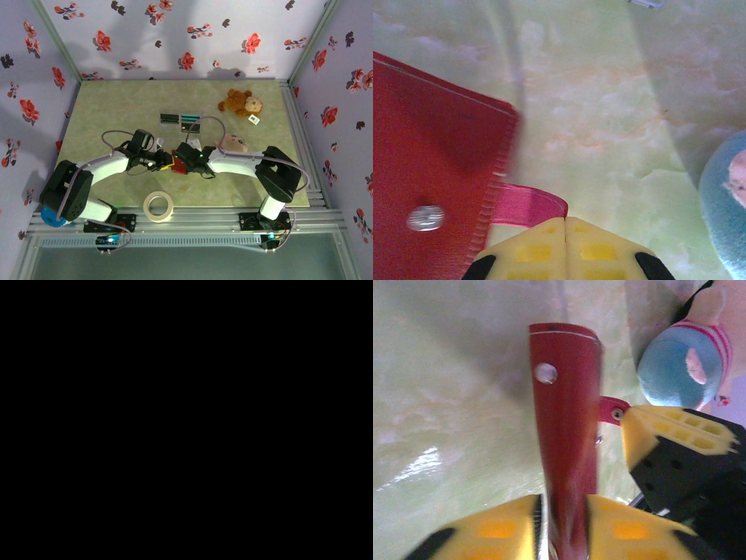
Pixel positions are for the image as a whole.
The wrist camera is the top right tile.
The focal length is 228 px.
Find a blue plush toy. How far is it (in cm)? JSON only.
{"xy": [729, 193], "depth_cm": 8.9}
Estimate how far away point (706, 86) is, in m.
0.133
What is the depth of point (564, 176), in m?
0.128
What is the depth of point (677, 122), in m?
0.131
